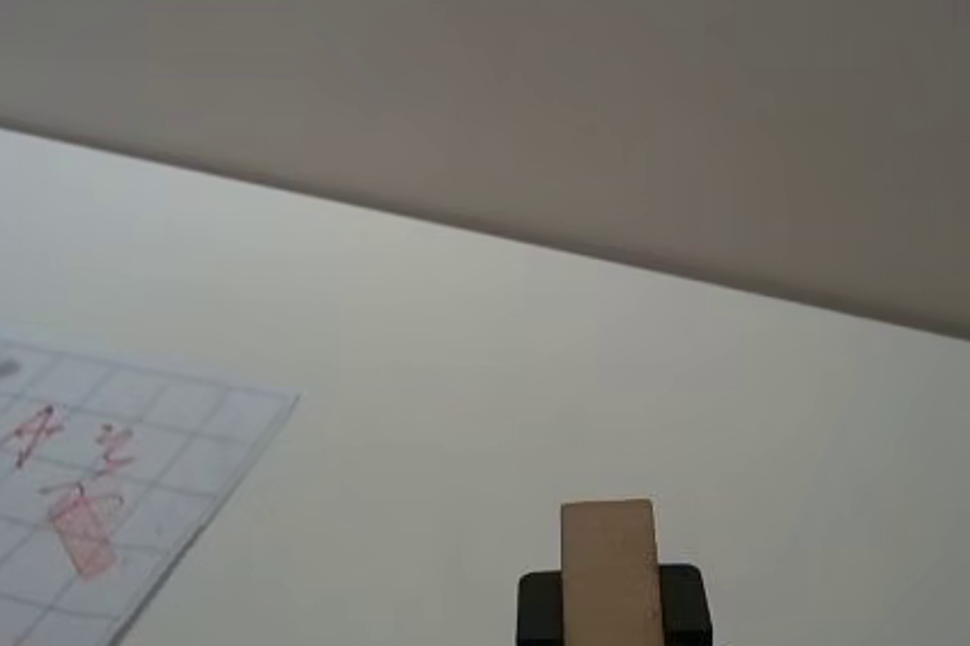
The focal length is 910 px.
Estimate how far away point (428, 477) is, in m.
0.338
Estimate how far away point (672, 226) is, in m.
0.487
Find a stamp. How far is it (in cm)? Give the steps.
Pixel: (610, 605)
Opposite edges: (564, 644), (663, 638)
Apparent span = √((663 - 564)² + (644 - 638)²) = 99 px
Physical span ≈ 1.6 cm
Distance from the camera = focal length × physical span / apparent span = 910 × 1.6 / 99 = 14.7 cm
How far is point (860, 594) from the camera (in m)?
0.316
